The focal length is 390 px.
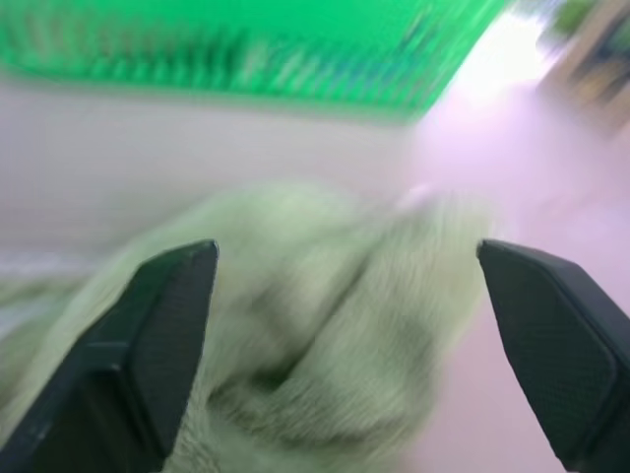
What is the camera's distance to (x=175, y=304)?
0.240 ft

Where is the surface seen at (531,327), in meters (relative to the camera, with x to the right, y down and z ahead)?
(0.044, 0.018, 0.079)

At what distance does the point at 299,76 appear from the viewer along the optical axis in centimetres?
24.7

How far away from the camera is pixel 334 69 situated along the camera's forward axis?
0.809ft

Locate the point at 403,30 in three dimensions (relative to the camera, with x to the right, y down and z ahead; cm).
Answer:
(5.2, -12.4, 22.9)

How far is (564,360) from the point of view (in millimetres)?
69

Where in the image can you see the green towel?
[316,334]

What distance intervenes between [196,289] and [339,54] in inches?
7.87

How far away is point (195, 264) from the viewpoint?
0.279 feet

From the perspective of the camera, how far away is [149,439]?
65 mm

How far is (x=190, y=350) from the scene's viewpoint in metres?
0.080

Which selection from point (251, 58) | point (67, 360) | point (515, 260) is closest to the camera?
point (67, 360)

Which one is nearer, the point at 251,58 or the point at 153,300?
the point at 153,300

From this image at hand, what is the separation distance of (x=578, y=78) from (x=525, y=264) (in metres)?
0.486

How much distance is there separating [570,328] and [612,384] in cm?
1.1

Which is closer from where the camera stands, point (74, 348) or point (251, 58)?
point (74, 348)

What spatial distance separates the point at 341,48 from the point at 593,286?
8.13 inches

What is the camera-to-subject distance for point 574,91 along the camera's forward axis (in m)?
0.449
